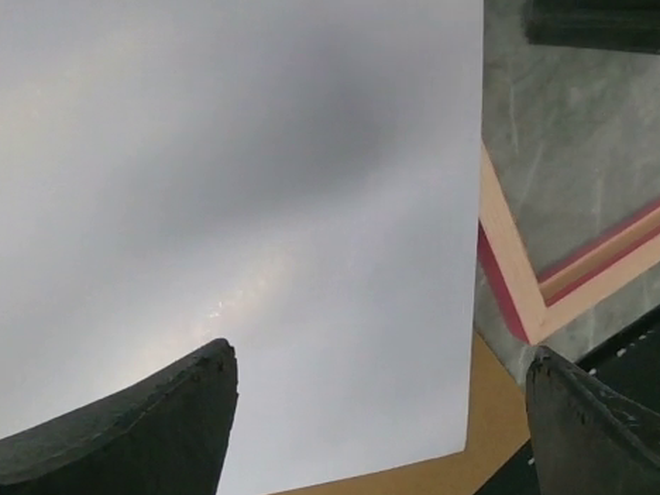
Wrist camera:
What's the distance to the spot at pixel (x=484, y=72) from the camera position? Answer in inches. Around 10.6 inches.
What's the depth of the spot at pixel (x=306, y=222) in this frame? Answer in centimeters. Around 25.6 centimeters.
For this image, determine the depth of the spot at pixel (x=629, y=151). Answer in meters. Roughly 0.297 meters from the viewpoint.
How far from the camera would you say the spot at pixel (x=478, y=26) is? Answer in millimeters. I'd estimate 263 millimeters.
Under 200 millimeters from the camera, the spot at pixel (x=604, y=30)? No
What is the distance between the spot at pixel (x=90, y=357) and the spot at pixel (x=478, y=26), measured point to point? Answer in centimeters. Approximately 20.9 centimeters.
